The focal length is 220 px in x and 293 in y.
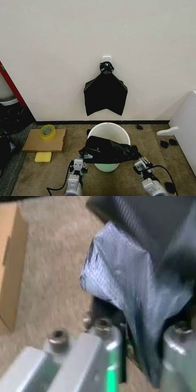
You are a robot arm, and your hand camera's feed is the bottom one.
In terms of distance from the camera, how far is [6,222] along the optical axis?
433mm

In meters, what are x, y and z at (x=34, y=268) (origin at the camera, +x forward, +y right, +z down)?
(0.455, -0.126, -0.039)

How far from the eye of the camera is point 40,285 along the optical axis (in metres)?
0.44

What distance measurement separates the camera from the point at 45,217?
1.694ft

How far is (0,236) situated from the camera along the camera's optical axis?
41.7 centimetres

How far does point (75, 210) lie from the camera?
513 millimetres

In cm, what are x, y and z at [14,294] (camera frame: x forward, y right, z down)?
(41.2, -14.9, 0.0)

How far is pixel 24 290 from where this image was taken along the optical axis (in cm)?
43.4

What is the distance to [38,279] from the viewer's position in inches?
17.45

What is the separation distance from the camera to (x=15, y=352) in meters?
0.38

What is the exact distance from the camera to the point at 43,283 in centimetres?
43.9

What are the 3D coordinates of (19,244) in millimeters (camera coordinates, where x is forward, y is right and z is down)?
(450, -156, -75)
